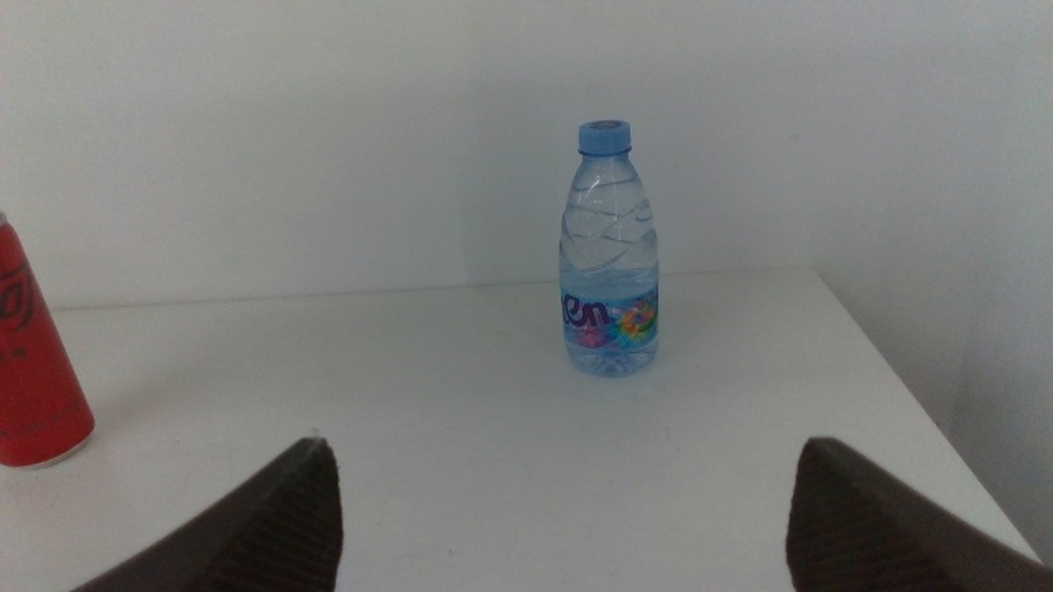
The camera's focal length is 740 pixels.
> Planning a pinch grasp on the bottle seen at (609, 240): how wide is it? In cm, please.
6.1 centimeters
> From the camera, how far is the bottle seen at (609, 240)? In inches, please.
18.2 inches
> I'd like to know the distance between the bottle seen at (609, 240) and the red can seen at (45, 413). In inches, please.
14.3 inches
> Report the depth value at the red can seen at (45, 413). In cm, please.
45.7 centimeters
